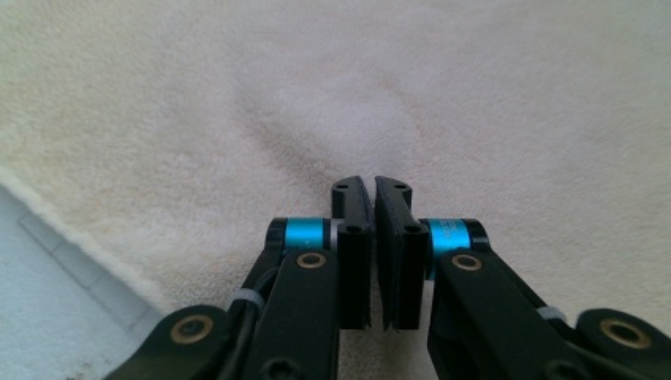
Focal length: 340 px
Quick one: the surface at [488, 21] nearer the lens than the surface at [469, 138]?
no
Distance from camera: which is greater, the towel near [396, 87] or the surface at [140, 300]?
the towel near [396, 87]
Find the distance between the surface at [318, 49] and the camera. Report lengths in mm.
177mm
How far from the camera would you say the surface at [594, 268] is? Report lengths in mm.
118mm
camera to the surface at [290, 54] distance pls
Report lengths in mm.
175mm
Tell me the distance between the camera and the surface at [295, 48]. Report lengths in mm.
177mm
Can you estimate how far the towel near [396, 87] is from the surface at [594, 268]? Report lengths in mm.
108mm
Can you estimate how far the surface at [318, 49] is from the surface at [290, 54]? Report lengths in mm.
15mm
